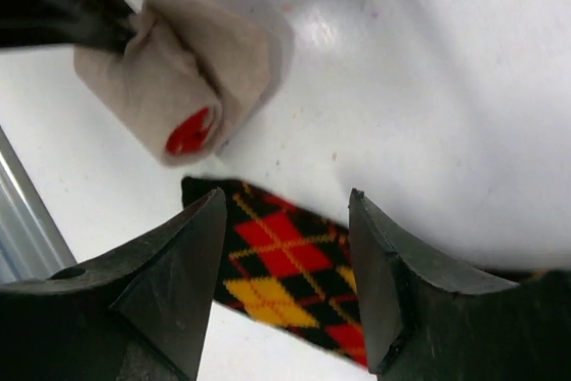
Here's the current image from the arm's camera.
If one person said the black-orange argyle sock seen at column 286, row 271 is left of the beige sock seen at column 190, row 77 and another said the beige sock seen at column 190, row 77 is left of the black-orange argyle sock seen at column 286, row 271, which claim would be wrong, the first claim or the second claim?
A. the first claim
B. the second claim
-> A. the first claim
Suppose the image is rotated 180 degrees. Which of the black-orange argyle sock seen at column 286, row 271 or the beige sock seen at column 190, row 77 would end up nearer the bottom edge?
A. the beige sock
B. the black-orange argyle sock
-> A. the beige sock
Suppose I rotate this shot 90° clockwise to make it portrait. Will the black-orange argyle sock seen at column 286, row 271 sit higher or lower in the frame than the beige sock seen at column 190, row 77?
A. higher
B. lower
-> B. lower
